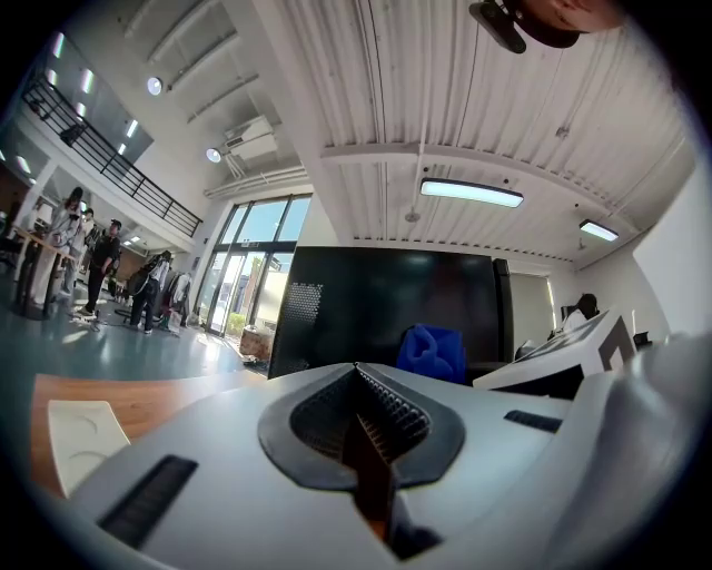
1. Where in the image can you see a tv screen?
(389, 307)
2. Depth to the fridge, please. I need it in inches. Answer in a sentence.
I can't find the fridge in this picture.
